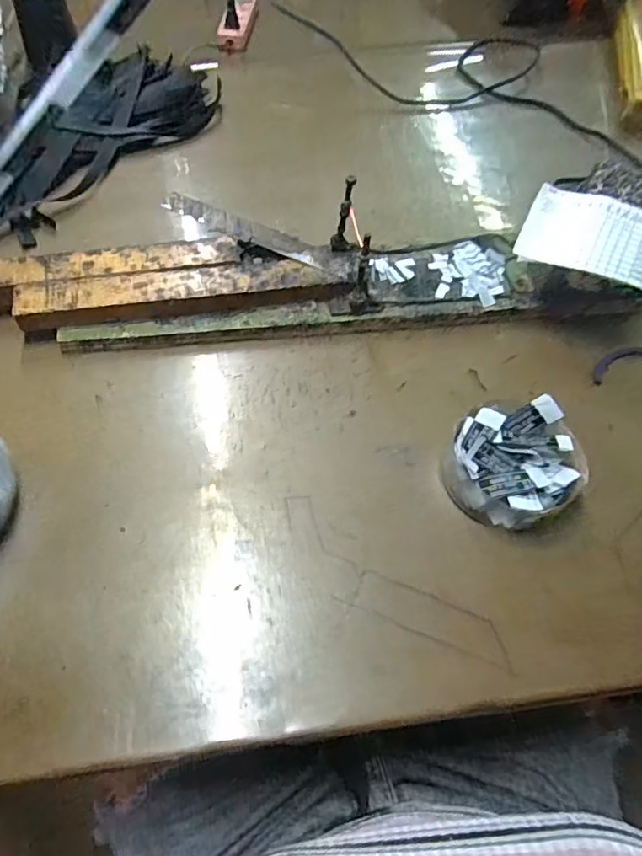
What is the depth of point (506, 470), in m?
0.394
